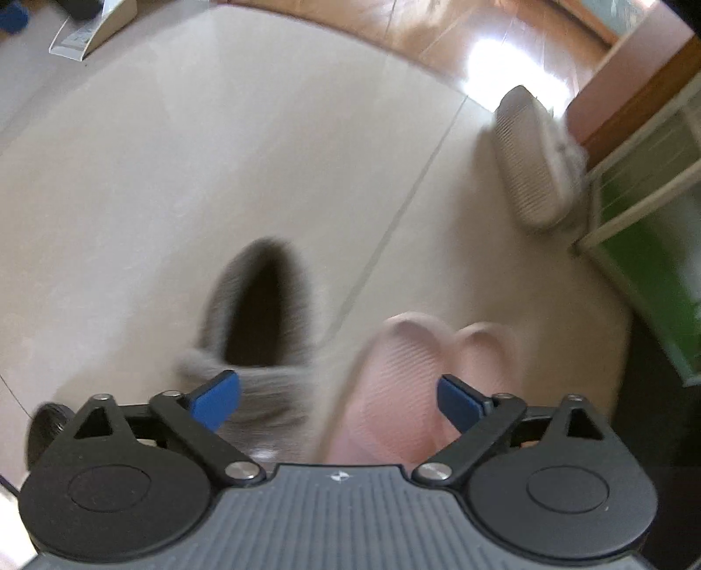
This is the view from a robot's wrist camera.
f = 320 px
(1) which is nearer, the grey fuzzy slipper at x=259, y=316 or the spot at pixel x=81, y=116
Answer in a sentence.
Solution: Between the grey fuzzy slipper at x=259, y=316 and the spot at pixel x=81, y=116, the one that comes first in depth is the grey fuzzy slipper at x=259, y=316.
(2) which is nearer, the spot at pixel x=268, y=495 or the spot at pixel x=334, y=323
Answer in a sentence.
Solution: Between the spot at pixel x=268, y=495 and the spot at pixel x=334, y=323, the one that comes first in depth is the spot at pixel x=268, y=495.
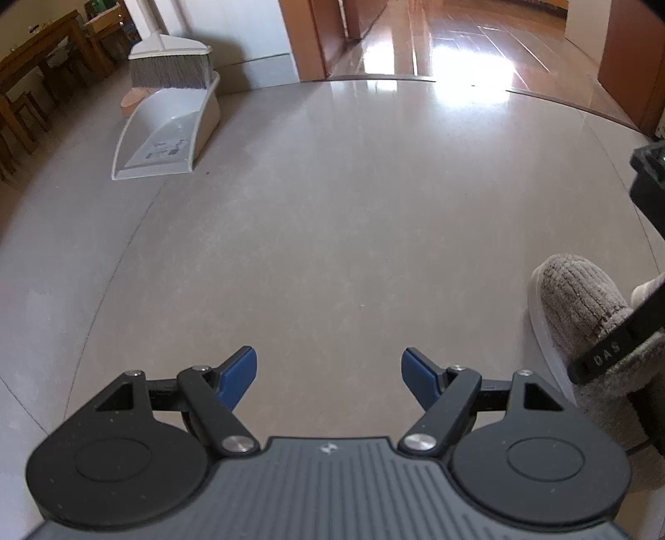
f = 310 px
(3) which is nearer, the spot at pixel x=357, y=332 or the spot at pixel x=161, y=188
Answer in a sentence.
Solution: Between the spot at pixel x=357, y=332 and the spot at pixel x=161, y=188, the one that comes first in depth is the spot at pixel x=357, y=332.
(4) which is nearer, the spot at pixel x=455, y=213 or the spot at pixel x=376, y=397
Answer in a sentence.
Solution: Between the spot at pixel x=455, y=213 and the spot at pixel x=376, y=397, the one that comes first in depth is the spot at pixel x=376, y=397.
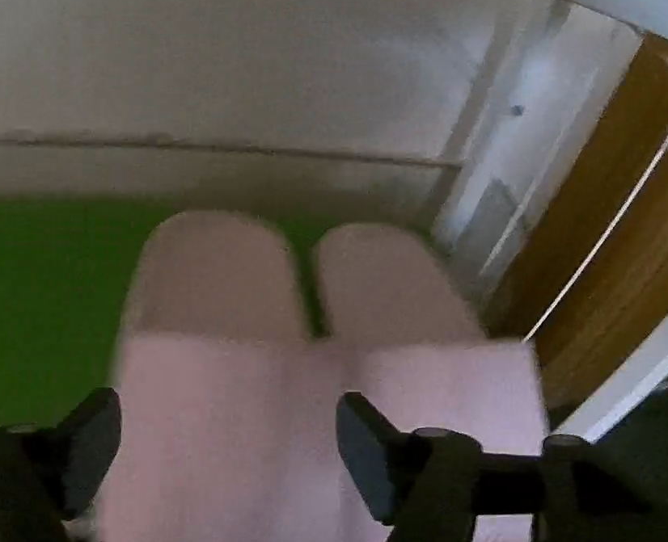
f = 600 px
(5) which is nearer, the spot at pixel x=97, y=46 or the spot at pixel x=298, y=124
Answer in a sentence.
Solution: Between the spot at pixel x=97, y=46 and the spot at pixel x=298, y=124, the one that comes first in depth is the spot at pixel x=97, y=46.
